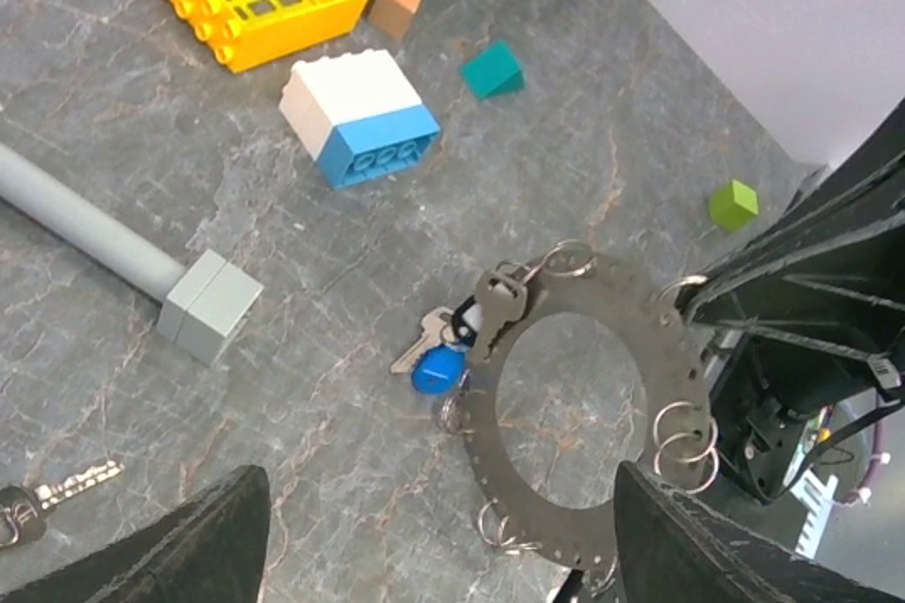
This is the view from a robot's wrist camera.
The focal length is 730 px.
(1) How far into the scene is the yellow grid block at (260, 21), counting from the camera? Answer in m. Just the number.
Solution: 0.383
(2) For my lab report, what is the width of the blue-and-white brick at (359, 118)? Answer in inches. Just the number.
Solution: 2.7
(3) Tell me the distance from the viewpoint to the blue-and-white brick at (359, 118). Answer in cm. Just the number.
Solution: 38.2
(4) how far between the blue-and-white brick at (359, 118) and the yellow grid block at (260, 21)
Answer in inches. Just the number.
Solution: 2.9
